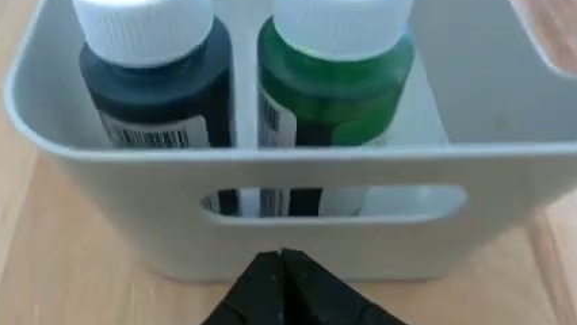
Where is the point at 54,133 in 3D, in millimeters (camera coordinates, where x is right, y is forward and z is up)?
(-58, 103, 7)

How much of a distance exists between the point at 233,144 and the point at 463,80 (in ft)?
0.343

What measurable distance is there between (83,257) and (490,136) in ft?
0.502

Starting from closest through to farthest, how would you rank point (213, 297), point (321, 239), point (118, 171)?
point (118, 171)
point (321, 239)
point (213, 297)

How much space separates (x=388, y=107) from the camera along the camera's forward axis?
0.345 feet

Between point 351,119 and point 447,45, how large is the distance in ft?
0.371

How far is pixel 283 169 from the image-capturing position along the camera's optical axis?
8.9 cm

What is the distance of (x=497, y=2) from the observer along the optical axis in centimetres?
15.9

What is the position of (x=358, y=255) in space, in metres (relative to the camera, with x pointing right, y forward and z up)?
(0.020, 0.134, -0.028)

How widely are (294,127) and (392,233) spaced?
0.041 meters

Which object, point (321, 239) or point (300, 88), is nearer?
point (300, 88)

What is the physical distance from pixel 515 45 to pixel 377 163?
3.54 inches

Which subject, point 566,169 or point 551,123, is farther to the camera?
point 551,123

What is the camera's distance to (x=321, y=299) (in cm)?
7.7

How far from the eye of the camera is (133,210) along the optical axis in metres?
0.102

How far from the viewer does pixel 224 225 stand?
111 mm

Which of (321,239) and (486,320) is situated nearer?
(321,239)

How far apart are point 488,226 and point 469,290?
0.166 ft

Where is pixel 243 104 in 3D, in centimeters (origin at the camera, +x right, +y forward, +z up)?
(-2.2, 20.3, 2.6)

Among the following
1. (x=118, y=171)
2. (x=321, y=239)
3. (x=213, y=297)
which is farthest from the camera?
(x=213, y=297)

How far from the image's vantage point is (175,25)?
0.285 feet

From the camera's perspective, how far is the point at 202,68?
0.097 metres

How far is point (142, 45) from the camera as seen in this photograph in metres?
0.087
